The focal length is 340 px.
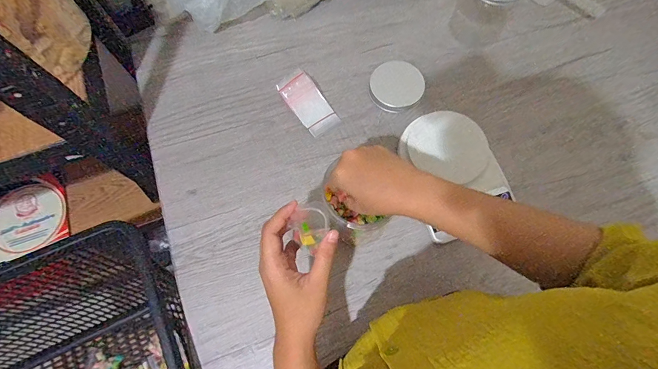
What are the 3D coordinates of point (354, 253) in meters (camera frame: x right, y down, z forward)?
(0.035, 0.097, 0.477)

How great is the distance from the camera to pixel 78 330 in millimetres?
723

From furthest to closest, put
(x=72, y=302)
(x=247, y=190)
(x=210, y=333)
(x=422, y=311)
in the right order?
(x=72, y=302)
(x=247, y=190)
(x=210, y=333)
(x=422, y=311)

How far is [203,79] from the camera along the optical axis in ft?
1.910

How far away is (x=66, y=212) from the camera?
0.801 m

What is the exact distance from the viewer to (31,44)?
0.406 meters

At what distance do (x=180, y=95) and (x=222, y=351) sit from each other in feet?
1.311

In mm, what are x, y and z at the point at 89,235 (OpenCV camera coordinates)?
(-533, 112, 760)

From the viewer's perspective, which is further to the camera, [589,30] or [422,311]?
[589,30]

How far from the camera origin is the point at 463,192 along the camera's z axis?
0.318m

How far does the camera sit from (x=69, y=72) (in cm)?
45.2

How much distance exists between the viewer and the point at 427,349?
9.50 inches

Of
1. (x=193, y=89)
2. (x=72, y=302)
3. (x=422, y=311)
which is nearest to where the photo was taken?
(x=422, y=311)

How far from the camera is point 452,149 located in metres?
0.482

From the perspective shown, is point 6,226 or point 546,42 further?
point 6,226

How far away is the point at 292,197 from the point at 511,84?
1.307 feet

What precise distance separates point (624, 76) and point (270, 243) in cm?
63.0

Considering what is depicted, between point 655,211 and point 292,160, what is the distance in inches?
21.08

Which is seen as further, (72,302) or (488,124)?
(72,302)

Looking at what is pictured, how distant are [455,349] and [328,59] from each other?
498 millimetres

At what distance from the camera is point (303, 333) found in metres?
0.310

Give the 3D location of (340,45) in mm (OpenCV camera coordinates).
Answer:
(20, -246, 602)

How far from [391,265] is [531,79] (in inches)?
15.06
